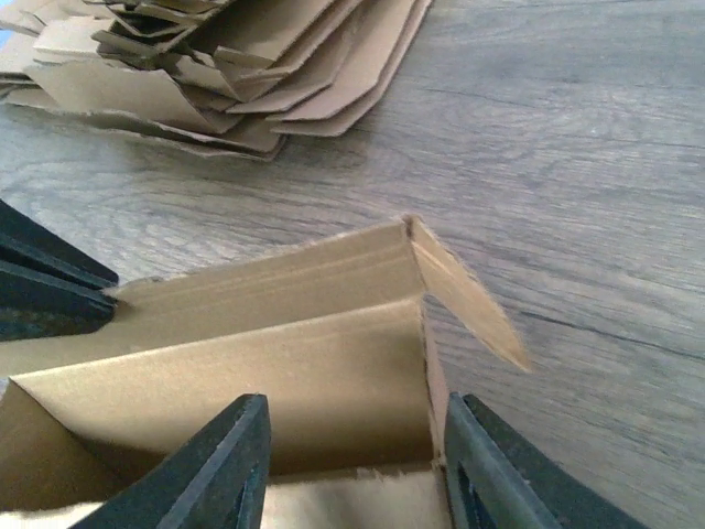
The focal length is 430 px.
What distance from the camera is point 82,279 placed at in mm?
104

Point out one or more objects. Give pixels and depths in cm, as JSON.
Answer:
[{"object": "box", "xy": [275, 342], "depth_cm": 14.8}]

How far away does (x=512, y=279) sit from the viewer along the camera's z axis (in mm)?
214

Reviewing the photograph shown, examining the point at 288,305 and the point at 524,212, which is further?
the point at 524,212

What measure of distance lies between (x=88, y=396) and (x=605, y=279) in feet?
0.764

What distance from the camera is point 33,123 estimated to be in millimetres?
468

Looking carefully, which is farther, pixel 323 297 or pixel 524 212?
pixel 524 212

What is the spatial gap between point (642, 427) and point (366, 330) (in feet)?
0.398

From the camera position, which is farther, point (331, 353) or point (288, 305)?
point (331, 353)

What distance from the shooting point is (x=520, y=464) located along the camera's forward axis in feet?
0.209

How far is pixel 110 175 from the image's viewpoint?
371 mm

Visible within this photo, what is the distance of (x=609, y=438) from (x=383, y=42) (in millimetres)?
290

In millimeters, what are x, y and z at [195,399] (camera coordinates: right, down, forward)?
(-61, 54, 170)

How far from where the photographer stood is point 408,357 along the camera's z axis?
0.481 feet

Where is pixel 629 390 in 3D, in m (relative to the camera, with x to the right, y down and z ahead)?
(0.115, 0.052, 0.175)

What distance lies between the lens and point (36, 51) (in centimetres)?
37.1

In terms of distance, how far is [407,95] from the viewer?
11.88 inches

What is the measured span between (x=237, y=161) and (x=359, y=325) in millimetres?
228
